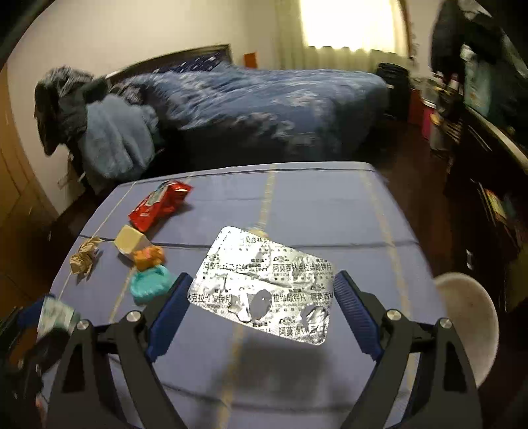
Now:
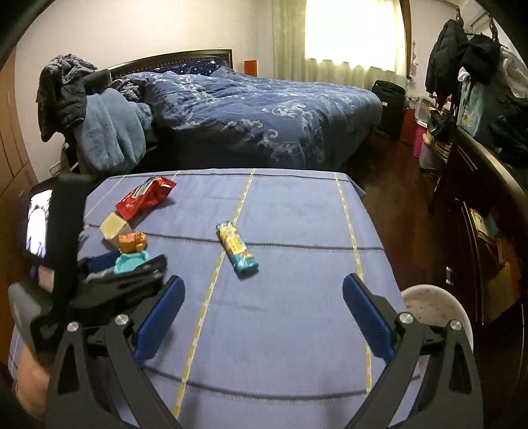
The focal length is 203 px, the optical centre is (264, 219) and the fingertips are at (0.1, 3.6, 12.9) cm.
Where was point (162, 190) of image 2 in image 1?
[177, 196]
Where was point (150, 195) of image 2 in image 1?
[166, 202]
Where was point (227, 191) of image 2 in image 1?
[248, 190]
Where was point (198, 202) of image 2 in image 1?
[219, 205]
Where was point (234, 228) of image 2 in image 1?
[260, 232]
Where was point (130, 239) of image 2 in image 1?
[146, 255]
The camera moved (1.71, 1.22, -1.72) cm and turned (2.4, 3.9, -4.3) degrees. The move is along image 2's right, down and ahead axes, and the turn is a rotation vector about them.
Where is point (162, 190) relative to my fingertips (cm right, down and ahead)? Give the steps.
Same point in image 1: (177, 196)
Lens distortion: too large to triangulate
Depth by eye ≈ 29.5 cm
Right of the camera ≈ -16.5 cm
Down from the camera ≈ -4.6 cm
Offset = (right, down, depth) − fingertips = (-16.5, -4.6, 29.5) − (0.1, 3.6, 12.9) = (-16.6, -8.2, 16.6) cm
Is that point where the fingertips would close? no
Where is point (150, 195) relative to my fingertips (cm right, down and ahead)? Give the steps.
Same point in image 1: (166, 202)
Lens distortion: too large to triangulate
Depth by eye ≈ 28.5 cm
Right of the camera ≈ -18.1 cm
Down from the camera ≈ -3.8 cm
Offset = (right, down, depth) − fingertips = (-18.1, -3.8, 28.5) − (0.1, 3.6, 12.9) = (-18.2, -7.4, 15.6) cm
Is that point where the fingertips would close? no
